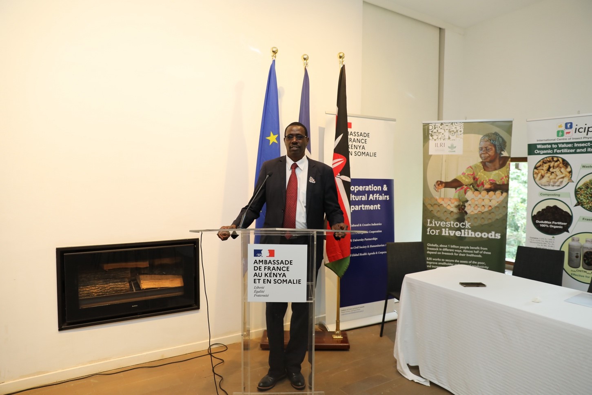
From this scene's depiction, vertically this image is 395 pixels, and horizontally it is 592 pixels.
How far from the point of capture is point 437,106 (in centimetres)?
501

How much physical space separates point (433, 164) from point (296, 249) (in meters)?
2.65

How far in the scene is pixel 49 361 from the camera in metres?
2.65

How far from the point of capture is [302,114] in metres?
3.51

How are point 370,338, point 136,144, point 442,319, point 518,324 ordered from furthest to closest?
point 370,338 > point 136,144 > point 442,319 > point 518,324

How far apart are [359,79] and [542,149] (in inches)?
78.2

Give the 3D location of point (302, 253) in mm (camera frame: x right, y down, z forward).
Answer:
(38, 305, 2002)

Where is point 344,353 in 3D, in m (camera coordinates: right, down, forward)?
(0.42, 1.34, 3.14)

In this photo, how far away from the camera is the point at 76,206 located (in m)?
2.74

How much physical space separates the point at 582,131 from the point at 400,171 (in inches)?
73.1

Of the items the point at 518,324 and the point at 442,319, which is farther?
the point at 442,319

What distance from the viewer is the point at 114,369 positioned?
284cm

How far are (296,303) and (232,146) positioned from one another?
174cm

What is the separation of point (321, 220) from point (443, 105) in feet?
10.4

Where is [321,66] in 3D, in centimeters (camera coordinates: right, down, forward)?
(26, -135, 378)

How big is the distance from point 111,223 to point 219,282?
103cm

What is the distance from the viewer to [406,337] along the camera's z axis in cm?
276

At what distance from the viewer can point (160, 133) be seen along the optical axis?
119 inches

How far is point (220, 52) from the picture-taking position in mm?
3230

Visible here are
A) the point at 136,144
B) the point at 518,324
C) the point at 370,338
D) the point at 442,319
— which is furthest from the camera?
the point at 370,338

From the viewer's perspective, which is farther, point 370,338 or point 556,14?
point 556,14

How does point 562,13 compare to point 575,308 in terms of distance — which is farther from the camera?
point 562,13

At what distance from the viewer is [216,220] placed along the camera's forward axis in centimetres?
327
